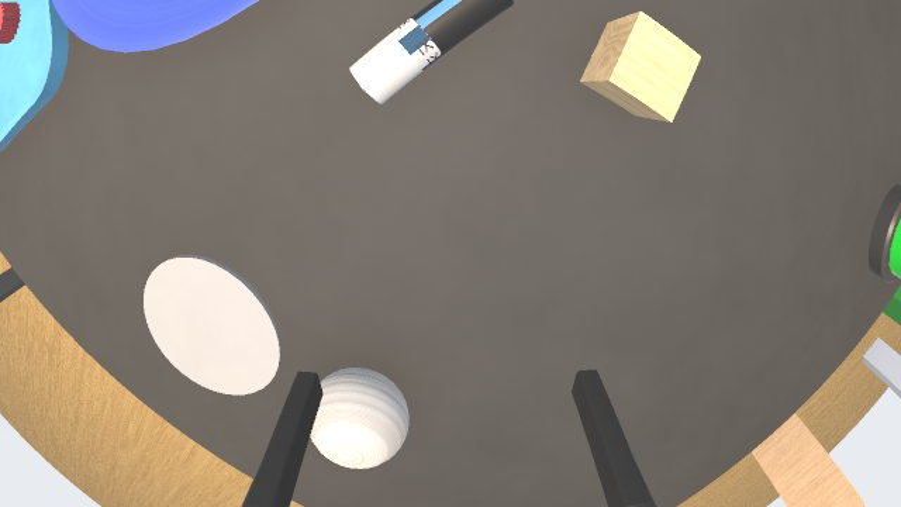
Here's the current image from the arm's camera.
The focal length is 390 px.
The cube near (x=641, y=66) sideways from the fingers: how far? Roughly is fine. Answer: Right: 8 cm
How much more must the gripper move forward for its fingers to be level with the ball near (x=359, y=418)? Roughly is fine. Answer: Around 5 cm
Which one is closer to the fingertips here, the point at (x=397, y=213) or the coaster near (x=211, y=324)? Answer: The point at (x=397, y=213)
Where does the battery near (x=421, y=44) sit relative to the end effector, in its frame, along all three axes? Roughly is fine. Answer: Left: 1 cm, up: 9 cm, forward: 8 cm
